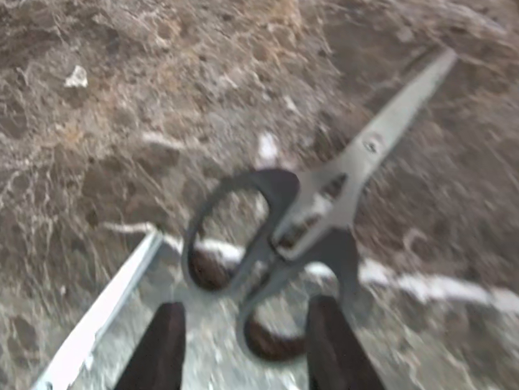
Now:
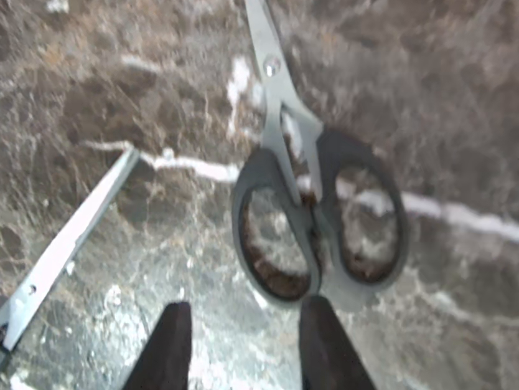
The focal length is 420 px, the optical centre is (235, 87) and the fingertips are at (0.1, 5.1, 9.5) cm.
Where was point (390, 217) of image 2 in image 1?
[434, 303]
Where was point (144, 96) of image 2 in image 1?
[166, 175]
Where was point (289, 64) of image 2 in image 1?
[318, 141]
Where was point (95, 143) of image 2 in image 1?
[115, 225]
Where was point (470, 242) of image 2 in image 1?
out of view
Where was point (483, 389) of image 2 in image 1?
out of view
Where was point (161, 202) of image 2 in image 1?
[186, 289]
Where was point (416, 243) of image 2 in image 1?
[464, 333]
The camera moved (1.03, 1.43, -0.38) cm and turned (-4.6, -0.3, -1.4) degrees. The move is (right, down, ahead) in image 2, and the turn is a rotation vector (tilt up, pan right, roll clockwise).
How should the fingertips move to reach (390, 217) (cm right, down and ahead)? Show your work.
In image 1: (434, 303)
Lens distortion: small, but non-square pixels can throw off triangulation
Depth ≈ 14.4 cm
Right of the camera ≈ 5.3 cm
Down from the camera ≈ 4.1 cm
Offset = (right, down, depth) - fingertips = (5.3, 4.1, 14.4) - (0.1, 5.1, 9.5) = (5.2, -1.0, 4.9) cm
Would closing now pinch that exact spot? no
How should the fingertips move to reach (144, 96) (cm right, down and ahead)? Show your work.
In image 1: (166, 175)
Lens distortion: small, but non-square pixels can throw off triangulation
Depth ≈ 16.7 cm
Right of the camera = (x - centre x) * depth / focal length = (144 - 235) * 16.7 / 420 = -3.6 cm
Down from the camera = (y - centre y) * depth / focal length = (96 - 87) * 16.7 / 420 = 0.4 cm
Offset = (right, down, depth) - fingertips = (-3.6, 0.4, 16.7) - (0.1, 5.1, 9.5) = (-3.7, -4.7, 7.2) cm
Would closing now pinch that exact spot? no
